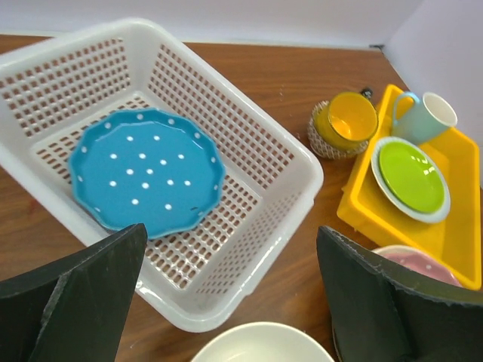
Suppose someone pokes the blue dotted plate @ (145, 166) so it slides right in the picture; does it go away from the centre or toward the centre of the frame?
a: toward the centre
b: away from the centre

a

Would someone who claims the woven coaster @ (319, 146) lies right of the image centre be mistaken?
a: no
b: yes

a

To push the woven coaster @ (319, 146) off the nearer of the photo's left and right edges, which side of it do I poke, left or right?
a: right
b: left

b

To move the white plastic bin @ (63, 83) toward the middle of the image, do I slide it left or right?
a: right
b: left

a

